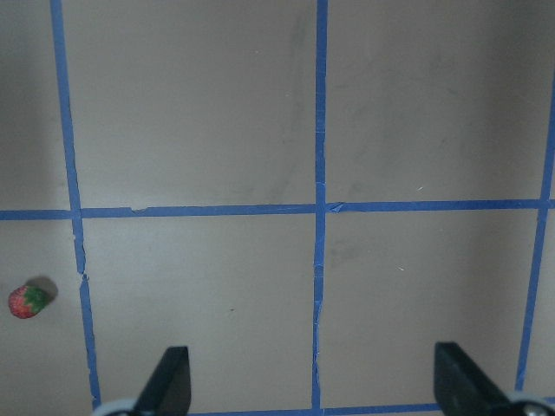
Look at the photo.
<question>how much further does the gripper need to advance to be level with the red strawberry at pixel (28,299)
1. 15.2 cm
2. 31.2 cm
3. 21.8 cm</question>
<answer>3</answer>
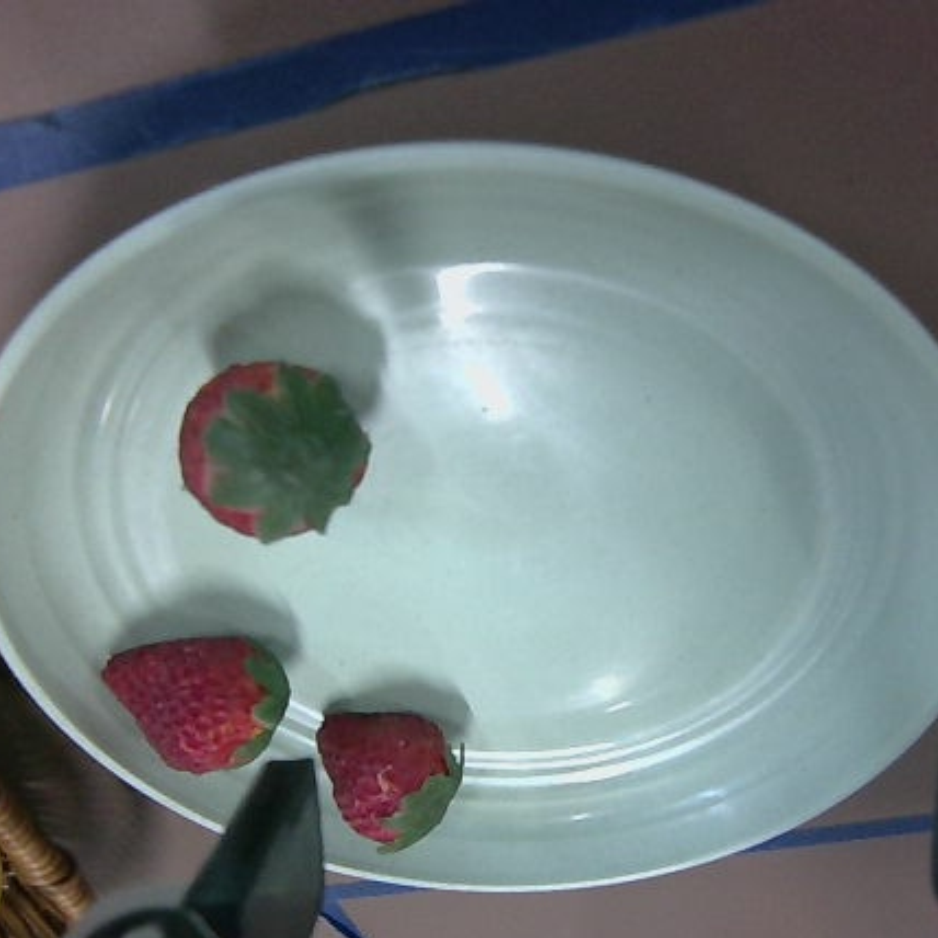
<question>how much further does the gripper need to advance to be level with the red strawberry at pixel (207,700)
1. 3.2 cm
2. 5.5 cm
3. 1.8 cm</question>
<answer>2</answer>
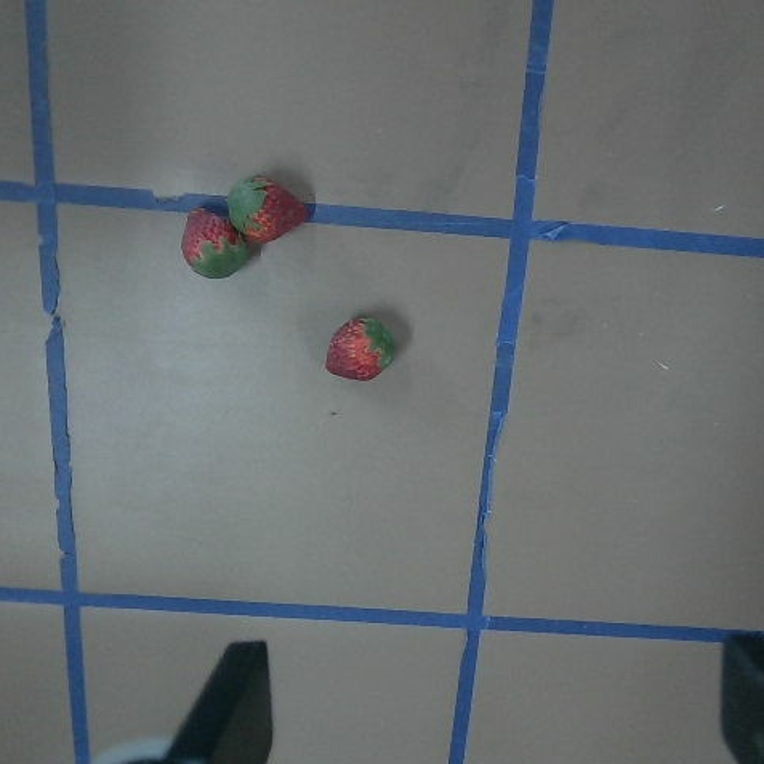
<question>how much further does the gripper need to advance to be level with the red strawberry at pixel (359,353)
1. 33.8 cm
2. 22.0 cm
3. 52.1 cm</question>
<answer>2</answer>
